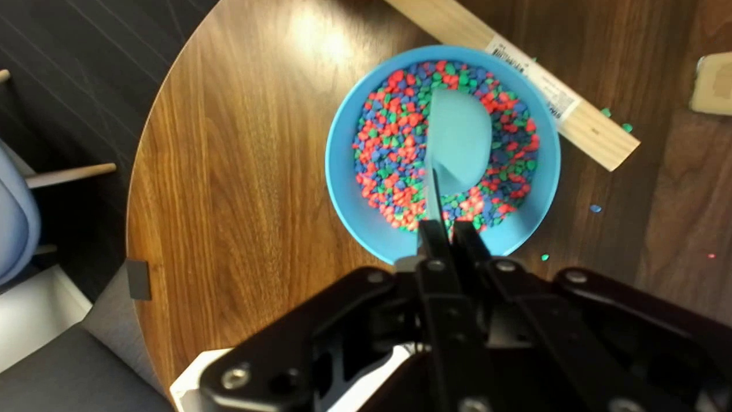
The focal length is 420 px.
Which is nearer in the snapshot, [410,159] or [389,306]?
[389,306]

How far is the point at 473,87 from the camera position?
315mm

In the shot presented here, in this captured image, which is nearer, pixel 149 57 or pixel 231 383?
pixel 231 383

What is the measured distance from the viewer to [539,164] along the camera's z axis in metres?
0.324

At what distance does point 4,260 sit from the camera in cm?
136.5

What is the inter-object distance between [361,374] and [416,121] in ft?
0.816

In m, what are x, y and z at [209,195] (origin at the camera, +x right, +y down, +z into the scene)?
(-0.161, -0.011, 0.438)

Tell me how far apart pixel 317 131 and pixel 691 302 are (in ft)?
1.218

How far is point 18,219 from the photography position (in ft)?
4.353

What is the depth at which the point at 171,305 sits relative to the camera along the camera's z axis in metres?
0.484

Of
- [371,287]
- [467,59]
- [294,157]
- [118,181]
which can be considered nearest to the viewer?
[371,287]

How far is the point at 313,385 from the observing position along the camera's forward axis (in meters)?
0.090

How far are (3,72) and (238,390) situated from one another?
2.185m

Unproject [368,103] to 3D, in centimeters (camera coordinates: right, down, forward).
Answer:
(0.2, -8.2, 33.7)

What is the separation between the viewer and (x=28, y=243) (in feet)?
4.519

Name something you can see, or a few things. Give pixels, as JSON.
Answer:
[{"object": "spoon", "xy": [460, 139]}]

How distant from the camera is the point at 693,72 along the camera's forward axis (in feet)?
1.080

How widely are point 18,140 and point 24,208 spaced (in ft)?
2.149
